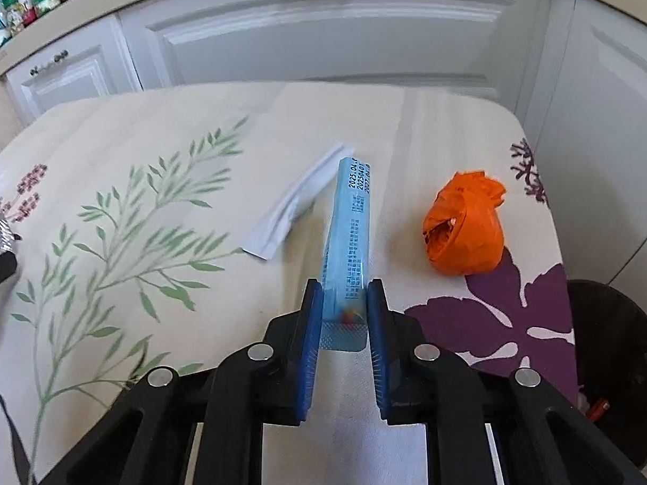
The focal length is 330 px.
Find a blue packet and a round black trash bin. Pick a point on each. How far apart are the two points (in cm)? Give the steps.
Blue packet: pixel (345, 256), depth ≈ 12.8 cm
Round black trash bin: pixel (603, 308), depth ≈ 32.6 cm
Difference in the image plane ≈ 36.6 cm
Depth difference = 32.6 - 12.8 = 19.8 cm
Total distance = sqrt(difference in the image plane^2 + depth difference^2) = sqrt(36.6^2 + 19.8^2) = 41.6 cm
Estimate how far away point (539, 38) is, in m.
0.51
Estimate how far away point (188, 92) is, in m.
0.34
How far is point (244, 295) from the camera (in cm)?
15.7
